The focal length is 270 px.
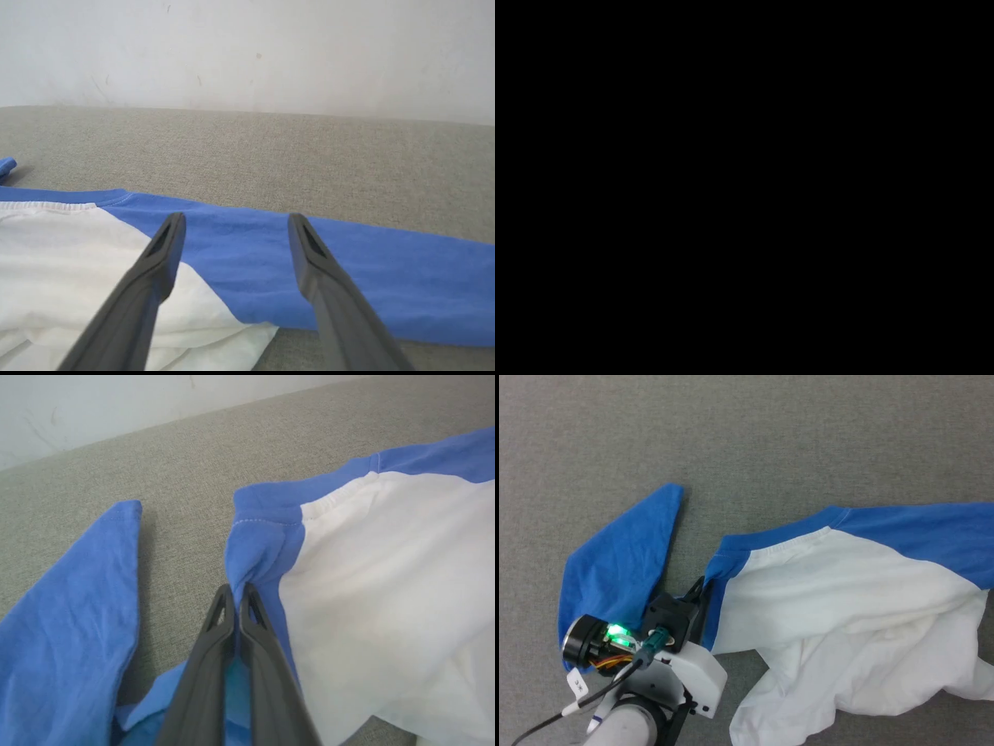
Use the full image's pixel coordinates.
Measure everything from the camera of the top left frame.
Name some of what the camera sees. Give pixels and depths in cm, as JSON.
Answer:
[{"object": "garment", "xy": [26, 246], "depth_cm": 21.6}, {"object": "white wall", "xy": [239, 46], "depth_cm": 46.7}]

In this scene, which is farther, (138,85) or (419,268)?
(138,85)

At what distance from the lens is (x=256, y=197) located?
0.909ft

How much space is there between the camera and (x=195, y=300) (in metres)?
0.181

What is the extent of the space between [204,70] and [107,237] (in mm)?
400

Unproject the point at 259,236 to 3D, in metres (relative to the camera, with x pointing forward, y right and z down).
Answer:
(0.237, 0.010, 0.045)

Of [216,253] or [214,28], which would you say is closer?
[216,253]

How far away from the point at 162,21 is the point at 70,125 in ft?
0.793

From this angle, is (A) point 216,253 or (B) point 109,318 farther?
(A) point 216,253

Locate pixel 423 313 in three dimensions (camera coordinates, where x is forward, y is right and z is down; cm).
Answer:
(18.1, 11.7, 8.6)

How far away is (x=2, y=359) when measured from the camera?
18.2cm

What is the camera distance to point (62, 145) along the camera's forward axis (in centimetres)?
37.7

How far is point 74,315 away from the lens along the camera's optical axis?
0.178 meters

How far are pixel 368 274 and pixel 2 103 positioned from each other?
1017mm

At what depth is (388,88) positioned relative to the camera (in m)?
0.457

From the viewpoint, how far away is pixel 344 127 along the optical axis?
1.237 feet

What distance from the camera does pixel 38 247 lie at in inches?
8.53

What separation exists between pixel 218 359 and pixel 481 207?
0.275 meters
